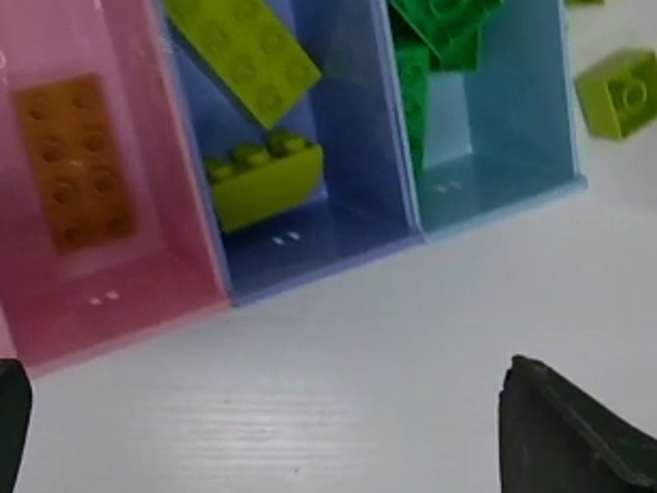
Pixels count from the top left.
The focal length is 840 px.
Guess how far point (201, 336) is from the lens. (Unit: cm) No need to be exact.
36 centimeters, roughly.
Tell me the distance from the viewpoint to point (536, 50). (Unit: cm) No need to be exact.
Close to 33 centimeters.
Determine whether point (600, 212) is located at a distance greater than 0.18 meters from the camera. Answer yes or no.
Yes.
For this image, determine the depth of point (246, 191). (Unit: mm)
I'd estimate 317 millimeters.
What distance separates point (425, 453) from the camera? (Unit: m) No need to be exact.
Approximately 0.43 meters.
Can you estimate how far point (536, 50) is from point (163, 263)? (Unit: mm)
~166 millimeters
